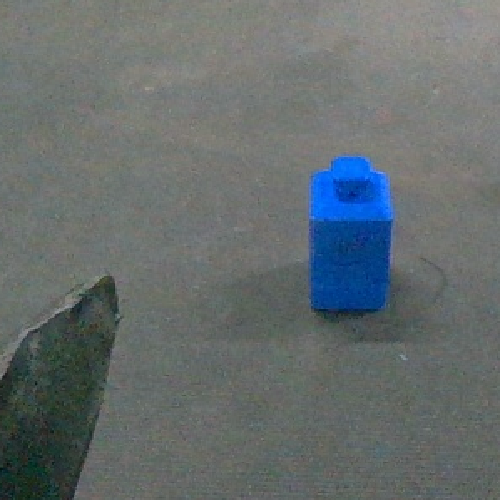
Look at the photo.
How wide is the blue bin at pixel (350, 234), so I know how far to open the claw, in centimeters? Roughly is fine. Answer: 4 centimeters
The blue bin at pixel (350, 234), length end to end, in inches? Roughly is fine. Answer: 4 inches
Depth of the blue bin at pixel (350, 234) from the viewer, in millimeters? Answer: 378 millimeters
